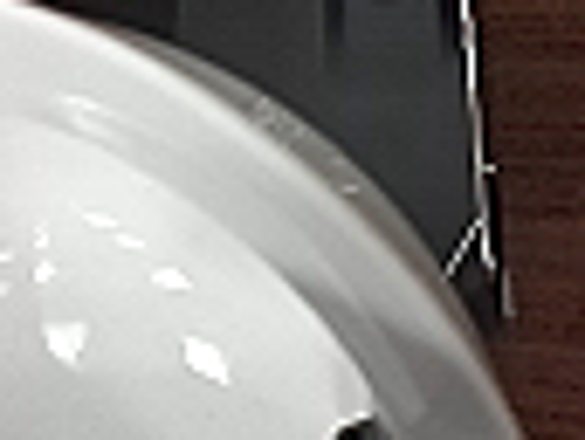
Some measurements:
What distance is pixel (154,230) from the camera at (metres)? 0.155 metres.
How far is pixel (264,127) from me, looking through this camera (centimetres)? 12.0 centimetres.
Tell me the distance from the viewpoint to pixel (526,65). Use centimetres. 66.5 centimetres.
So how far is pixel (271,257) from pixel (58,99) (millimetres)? 53 millimetres.
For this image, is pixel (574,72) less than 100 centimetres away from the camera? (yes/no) Yes.
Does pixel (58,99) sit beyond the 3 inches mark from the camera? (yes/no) Yes.
